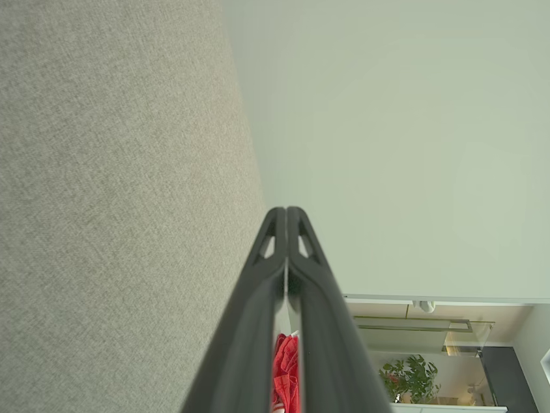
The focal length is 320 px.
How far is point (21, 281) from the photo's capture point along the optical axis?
12.9 cm

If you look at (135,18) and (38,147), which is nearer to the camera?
(38,147)

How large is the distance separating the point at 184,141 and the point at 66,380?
162mm

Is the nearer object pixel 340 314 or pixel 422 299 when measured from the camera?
pixel 340 314

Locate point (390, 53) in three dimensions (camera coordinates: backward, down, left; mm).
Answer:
(-643, -317, -240)

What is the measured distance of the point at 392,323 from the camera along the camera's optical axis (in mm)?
4007

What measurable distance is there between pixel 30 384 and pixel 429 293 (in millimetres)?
1112

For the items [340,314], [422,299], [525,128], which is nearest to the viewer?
[340,314]

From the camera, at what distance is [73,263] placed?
0.15 meters

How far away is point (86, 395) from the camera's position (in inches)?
6.39

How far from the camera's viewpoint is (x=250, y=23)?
0.64 metres

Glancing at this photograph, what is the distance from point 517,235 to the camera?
860mm

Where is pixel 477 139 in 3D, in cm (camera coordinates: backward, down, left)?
(-72.4, -15.6, -47.0)

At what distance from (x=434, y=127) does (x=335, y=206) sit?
0.32 meters

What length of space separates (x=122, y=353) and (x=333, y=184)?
72.6 cm

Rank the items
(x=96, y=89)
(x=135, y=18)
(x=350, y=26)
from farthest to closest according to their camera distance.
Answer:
(x=350, y=26), (x=135, y=18), (x=96, y=89)

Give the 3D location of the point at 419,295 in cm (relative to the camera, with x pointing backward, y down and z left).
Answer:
(-104.9, 29.5, -47.8)

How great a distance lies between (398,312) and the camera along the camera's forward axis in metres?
3.87

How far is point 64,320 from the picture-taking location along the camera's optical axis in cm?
14.7

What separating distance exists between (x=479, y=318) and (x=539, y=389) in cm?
90.5

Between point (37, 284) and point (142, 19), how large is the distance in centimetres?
16.1

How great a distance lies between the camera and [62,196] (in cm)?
14.3

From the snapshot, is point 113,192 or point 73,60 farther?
point 113,192
